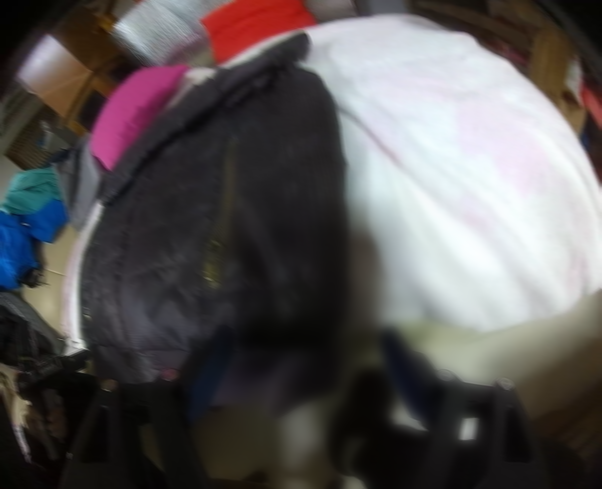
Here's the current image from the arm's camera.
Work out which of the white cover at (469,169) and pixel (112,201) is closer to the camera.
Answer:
white cover at (469,169)
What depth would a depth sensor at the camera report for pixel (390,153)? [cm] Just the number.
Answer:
14.1
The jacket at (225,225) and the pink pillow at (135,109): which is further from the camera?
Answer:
pink pillow
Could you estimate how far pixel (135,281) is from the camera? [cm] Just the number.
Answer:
17.8
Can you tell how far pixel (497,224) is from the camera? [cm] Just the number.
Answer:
10.7
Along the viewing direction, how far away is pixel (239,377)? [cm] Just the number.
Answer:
14.5
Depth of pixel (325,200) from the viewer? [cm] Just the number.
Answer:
13.3
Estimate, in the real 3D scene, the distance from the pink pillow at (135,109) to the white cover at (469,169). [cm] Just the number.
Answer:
74.7
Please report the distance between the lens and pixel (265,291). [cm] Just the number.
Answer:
13.0
